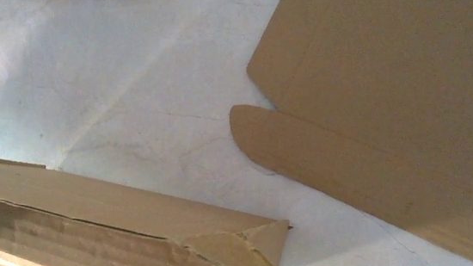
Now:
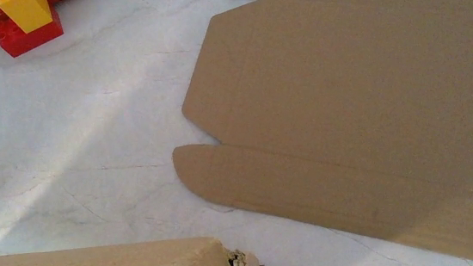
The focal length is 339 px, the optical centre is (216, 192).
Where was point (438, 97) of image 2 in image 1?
out of view
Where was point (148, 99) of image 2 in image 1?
[217, 52]
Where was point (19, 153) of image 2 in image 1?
[99, 86]
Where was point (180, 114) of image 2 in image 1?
[244, 72]
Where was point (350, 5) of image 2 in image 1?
out of view
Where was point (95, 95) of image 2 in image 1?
[170, 41]
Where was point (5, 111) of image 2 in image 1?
[91, 44]
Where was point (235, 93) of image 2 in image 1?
[301, 59]
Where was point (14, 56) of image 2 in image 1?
out of view
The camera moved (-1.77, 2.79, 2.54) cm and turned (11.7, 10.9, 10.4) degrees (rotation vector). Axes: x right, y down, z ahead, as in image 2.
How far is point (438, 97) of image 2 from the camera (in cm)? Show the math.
Same point in image 1: out of view, so can't triangulate
Depth ≈ 27.3 cm
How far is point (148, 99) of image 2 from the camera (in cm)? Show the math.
Same point in image 1: (217, 52)
Lens distortion: small
With the camera's turn undone = (217, 52) rotated by (-11.7, -10.9, -10.4) degrees = (135, 133)
Shift in y = 133 − 99 = 34 px
Pixels from centre = 133 − 192 = -59 px
Depth = (focal length × move down − pixels from centre × move ahead) / shift = (339 × 2.79 − (-59) × 2.54) / 34 = (945.81 − (-149.86)) / 34 = 1095.67 / 34 = 32.2 cm
